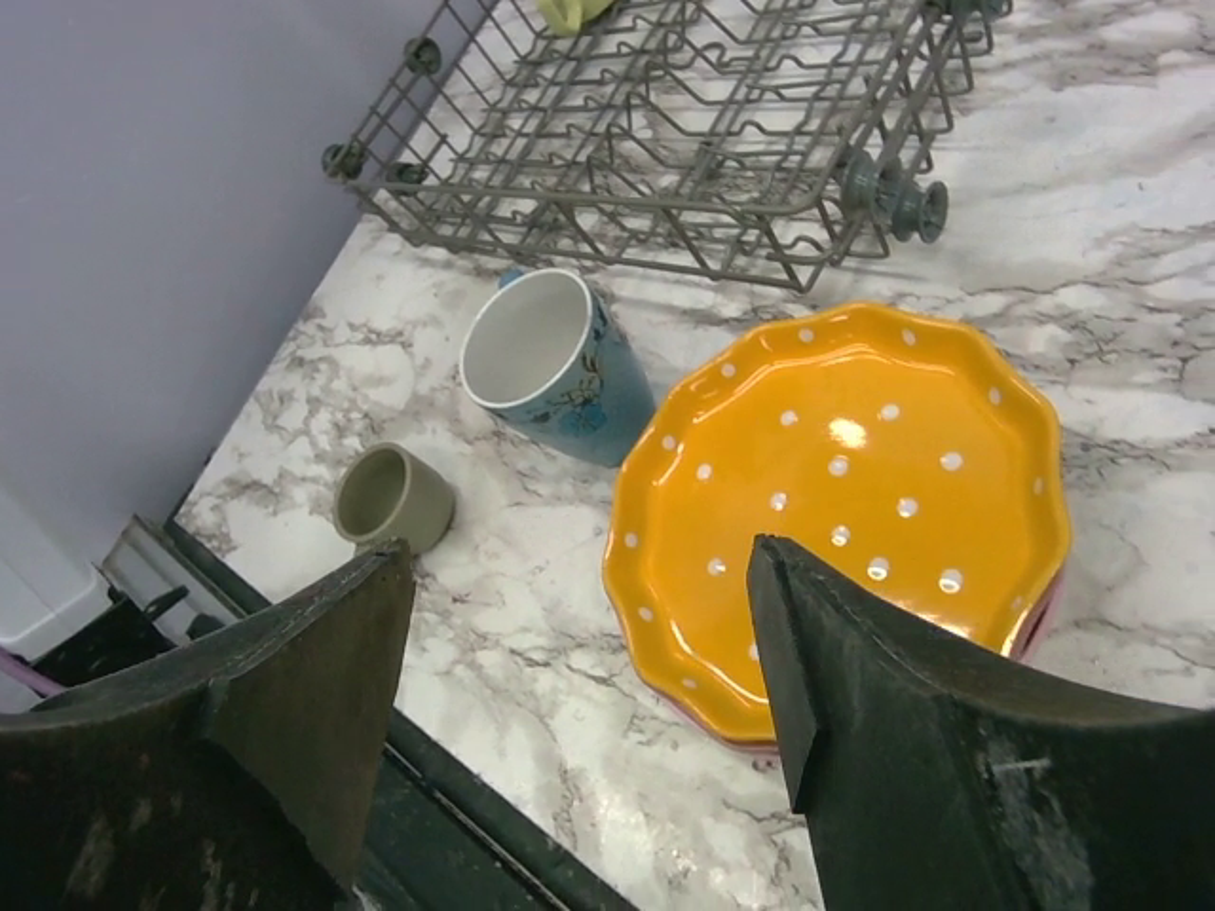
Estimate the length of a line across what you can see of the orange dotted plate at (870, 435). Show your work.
Physical span ≈ 19.5 cm
Opposite edges: (607, 591), (1057, 427)
Span in the image = √((1057 − 607)² + (591 − 427)²) = 479 px
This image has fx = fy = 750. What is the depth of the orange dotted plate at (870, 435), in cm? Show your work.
Distance from the camera = focal length × physical span ÷ span in the image = 750 × 19.5 ÷ 479 = 30.5 cm
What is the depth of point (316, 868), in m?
0.103
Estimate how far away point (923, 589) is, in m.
0.280
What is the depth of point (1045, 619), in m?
0.268
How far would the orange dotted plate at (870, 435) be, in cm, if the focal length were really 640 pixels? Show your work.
Distance from the camera = focal length × physical span ÷ span in the image = 640 × 19.5 ÷ 479 = 26.1 cm
